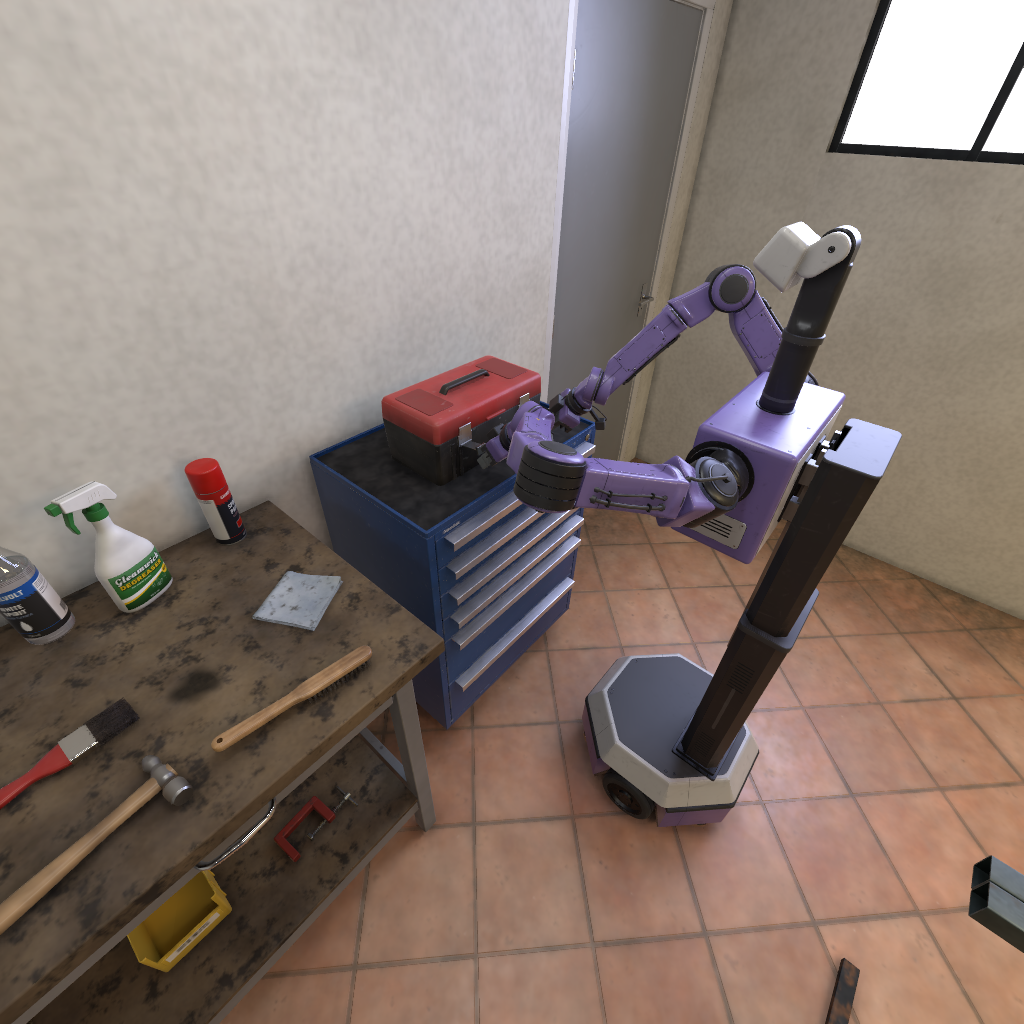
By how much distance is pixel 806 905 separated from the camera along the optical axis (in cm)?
138.5

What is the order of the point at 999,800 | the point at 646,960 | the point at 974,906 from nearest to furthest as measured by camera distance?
the point at 974,906, the point at 646,960, the point at 999,800

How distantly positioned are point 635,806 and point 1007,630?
75.82 inches

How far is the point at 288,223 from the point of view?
1038 mm

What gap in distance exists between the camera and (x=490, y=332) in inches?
64.96

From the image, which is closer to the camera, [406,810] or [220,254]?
[220,254]

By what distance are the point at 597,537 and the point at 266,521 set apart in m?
1.702

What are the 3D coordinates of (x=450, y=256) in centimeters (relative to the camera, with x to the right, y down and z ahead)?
(-17.1, -71.2, 139.3)

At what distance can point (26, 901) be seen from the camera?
61.3 centimetres

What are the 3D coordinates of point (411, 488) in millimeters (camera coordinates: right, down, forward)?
(-248, -58, 1231)

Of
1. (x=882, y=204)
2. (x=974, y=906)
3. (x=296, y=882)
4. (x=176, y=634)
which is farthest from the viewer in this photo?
(x=882, y=204)

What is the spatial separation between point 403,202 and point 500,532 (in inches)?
33.24

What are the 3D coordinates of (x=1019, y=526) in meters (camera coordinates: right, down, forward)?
(2.098, 0.060, 2.065)

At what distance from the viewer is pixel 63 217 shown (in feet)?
2.577

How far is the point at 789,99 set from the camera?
1918 millimetres

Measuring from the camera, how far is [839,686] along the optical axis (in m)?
1.923

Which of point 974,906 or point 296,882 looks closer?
point 974,906

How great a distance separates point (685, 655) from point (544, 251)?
5.269ft

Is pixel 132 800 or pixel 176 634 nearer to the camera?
pixel 132 800

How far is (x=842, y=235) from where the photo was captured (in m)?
0.735

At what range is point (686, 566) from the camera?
2.413 metres

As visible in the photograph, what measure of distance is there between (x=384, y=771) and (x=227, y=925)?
17.45 inches

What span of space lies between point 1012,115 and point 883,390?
36.70 inches
